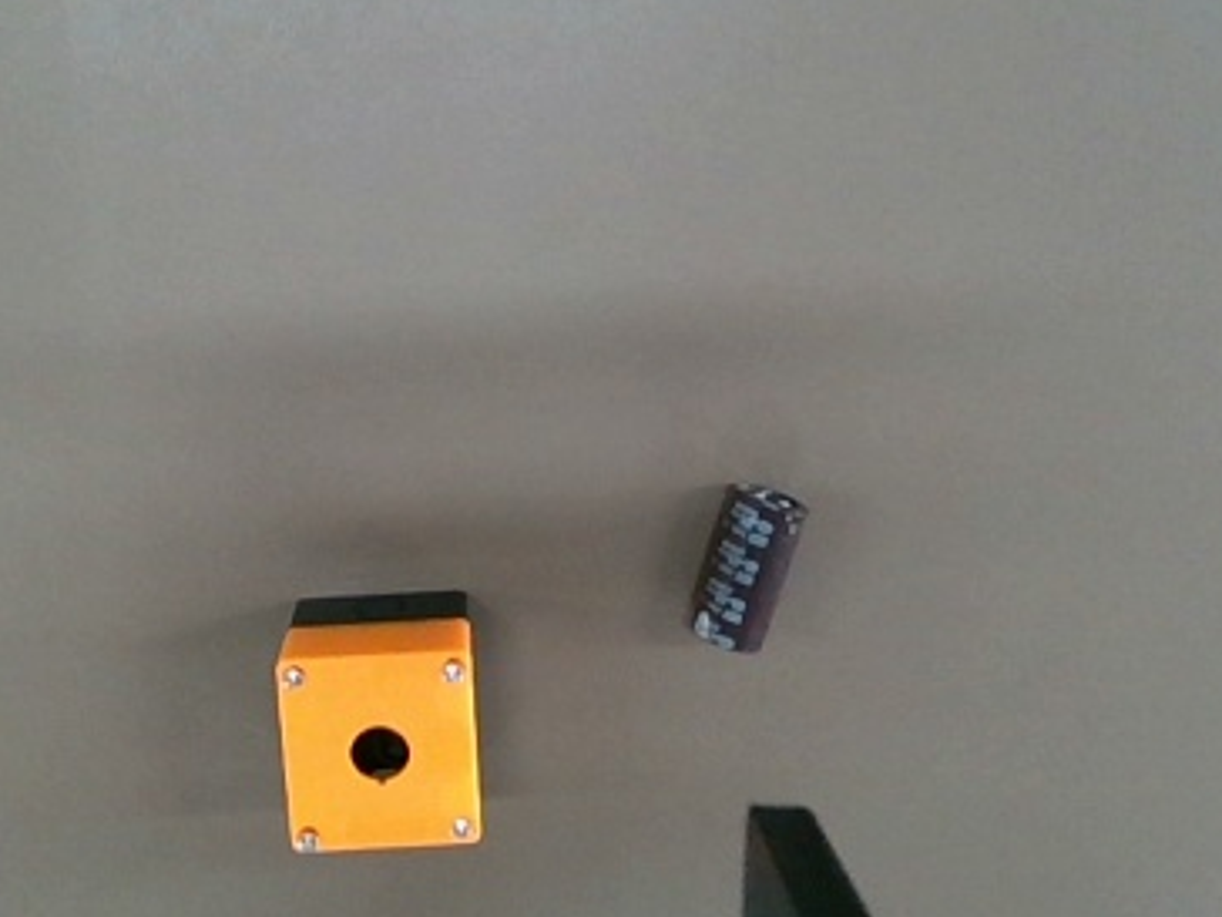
Determine the physical width of the orange box. Measure in cm. Roughly is fine. Format: JSON
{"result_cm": 7}
